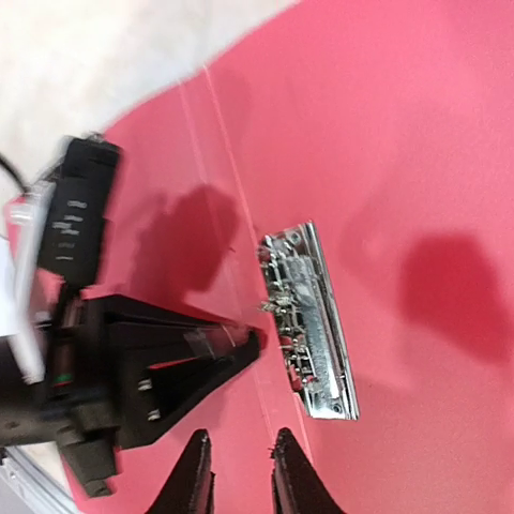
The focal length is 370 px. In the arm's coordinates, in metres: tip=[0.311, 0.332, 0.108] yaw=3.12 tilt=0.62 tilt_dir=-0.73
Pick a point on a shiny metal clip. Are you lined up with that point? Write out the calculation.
Shiny metal clip: at (301, 304)
Where the gripper would land if lowered vertically: (329, 351)
Gap right in the picture: about -0.015 m
Gap up in the picture: about 0.024 m
Picture right, in the arm's axes = (cos(yaw), sin(yaw)) = (cos(3.12), sin(3.12)) = (-1.000, 0.022)
Picture up, in the arm's axes = (-sin(yaw), cos(yaw)) = (-0.022, -1.000)
Move = gap right * picture right + gap up * picture up = -0.015 * (-1.000, 0.022) + 0.024 * (-0.022, -1.000) = (0.014, -0.024) m
Goal = tip + move = (0.311, 0.332) + (0.014, -0.024) = (0.325, 0.308) m
Distance to move = sqrt(0.014^2 + (-0.024)^2) = 0.028 m
Lined up (within 0.02 m)? 0.028 >= 0.02, so no
